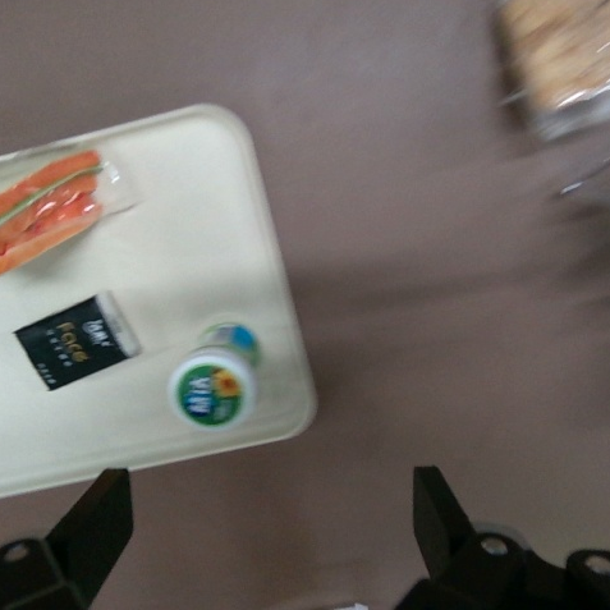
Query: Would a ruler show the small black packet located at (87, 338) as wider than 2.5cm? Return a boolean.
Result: True
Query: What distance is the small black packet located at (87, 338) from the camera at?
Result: 0.364m.
